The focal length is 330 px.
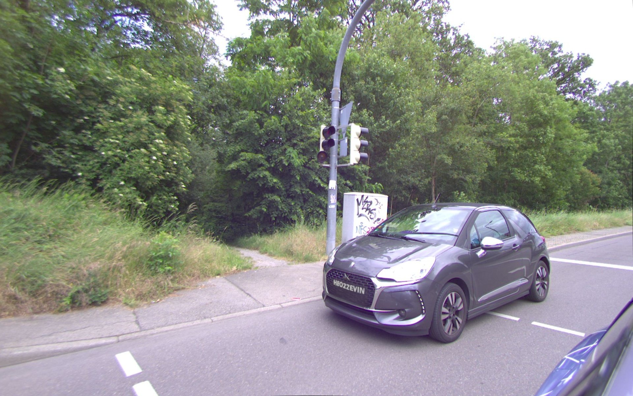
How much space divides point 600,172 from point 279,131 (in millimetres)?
36194

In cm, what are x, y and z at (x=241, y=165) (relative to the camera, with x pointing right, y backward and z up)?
(-237, -1102, 95)

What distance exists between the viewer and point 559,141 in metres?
24.2

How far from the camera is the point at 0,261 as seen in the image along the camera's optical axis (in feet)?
13.3

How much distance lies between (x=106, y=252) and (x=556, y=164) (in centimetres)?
3085

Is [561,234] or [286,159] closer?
[286,159]

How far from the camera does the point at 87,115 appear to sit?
7.72 metres

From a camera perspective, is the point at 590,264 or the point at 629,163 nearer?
the point at 590,264

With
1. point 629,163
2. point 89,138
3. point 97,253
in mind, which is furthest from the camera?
point 629,163

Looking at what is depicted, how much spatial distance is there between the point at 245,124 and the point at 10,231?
759cm

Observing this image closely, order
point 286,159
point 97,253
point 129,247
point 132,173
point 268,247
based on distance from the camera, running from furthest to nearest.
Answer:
1. point 286,159
2. point 268,247
3. point 132,173
4. point 129,247
5. point 97,253

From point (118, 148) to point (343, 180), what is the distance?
23.7ft

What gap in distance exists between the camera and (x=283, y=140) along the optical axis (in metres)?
11.3

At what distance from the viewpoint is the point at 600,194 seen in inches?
1111

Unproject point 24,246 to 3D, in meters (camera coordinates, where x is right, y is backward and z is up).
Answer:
(-3.80, -4.33, -0.67)

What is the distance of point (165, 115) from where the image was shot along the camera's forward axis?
7.57 meters

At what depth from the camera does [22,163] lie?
6.88m

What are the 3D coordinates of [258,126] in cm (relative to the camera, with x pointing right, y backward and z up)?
(-206, -1266, 253)

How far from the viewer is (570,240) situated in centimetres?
1135

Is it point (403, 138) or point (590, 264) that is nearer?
point (590, 264)

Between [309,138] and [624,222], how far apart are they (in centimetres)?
1971

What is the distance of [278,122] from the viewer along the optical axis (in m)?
11.1

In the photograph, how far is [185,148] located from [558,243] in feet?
39.0
